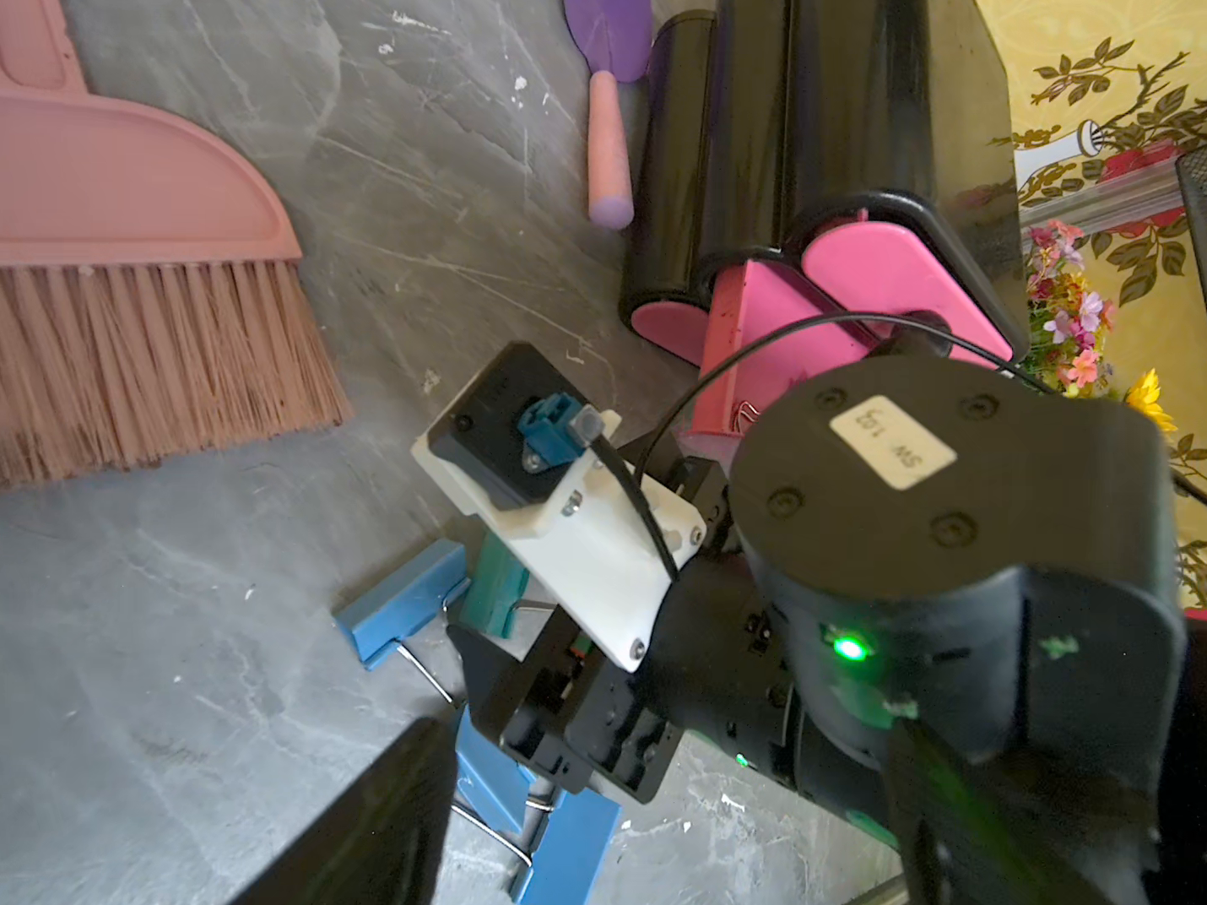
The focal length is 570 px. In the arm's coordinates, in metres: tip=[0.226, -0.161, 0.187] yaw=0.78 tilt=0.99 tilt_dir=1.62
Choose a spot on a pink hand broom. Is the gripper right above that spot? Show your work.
Pink hand broom: pixel (67, 289)
Spot straight below the gripper: (332, 641)
Offset right in the picture ≈ -0.088 m
Offset up in the picture ≈ 0.107 m
Picture right, in the arm's axes = (cos(yaw), sin(yaw)) = (cos(0.78), sin(0.78)) = (0.711, 0.703)
Picture up, in the arm's axes = (-sin(yaw), cos(yaw)) = (-0.703, 0.711)
Move = offset right × picture right + offset up × picture up = -0.088 × (0.711, 0.703) + 0.107 × (-0.703, 0.711) = (-0.138, 0.014) m
New position = tip + move = (0.226, -0.161) + (-0.138, 0.014) = (0.088, -0.147) m
Length of the move = √((-0.138)² + 0.014²) = 0.139 m
Lined up (within 0.02 m)? 0.139 ≥ 0.02, so no
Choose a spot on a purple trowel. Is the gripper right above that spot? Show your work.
Purple trowel: pixel (607, 16)
Spot straight below the gripper: (332, 641)
Offset right in the picture ≈ 0.120 m
Offset up in the picture ≈ 0.350 m
Picture right, in the arm's axes = (cos(yaw), sin(yaw)) = (cos(0.78), sin(0.78)) = (0.711, 0.703)
Picture up, in the arm's axes = (-sin(yaw), cos(yaw)) = (-0.703, 0.711)
Move = offset right × picture right + offset up × picture up = 0.120 × (0.711, 0.703) + 0.350 × (-0.703, 0.711) = (-0.161, 0.333) m
New position = tip + move = (0.226, -0.161) + (-0.161, 0.333) = (0.065, 0.172) m
Length of the move = √((-0.161)² + 0.333²) = 0.370 m
Lined up (within 0.02 m)? 0.370 ≥ 0.02, so no
